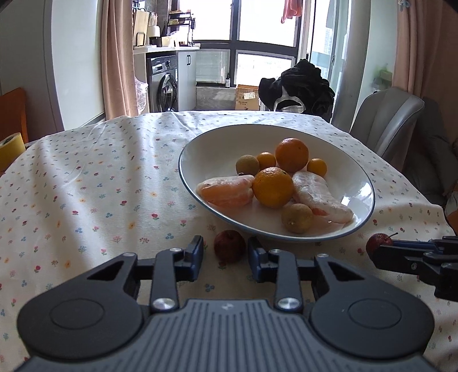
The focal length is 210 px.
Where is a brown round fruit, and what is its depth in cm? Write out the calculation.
Location: (229, 245)
Opposite edges: (229, 230), (229, 263)
Apparent size = 263 - 230 = 33 px
True size ≈ 2.5 cm
Depth = focal length * true size / apparent size = 210 * 2.5 / 33 = 15.9 cm
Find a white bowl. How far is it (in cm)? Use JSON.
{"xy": [212, 155], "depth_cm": 24.1}
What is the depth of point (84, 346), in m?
0.035
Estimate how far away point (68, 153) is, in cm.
28.4
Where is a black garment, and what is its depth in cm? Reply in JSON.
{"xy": [302, 81], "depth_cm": 99.8}
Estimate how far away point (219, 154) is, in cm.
24.8
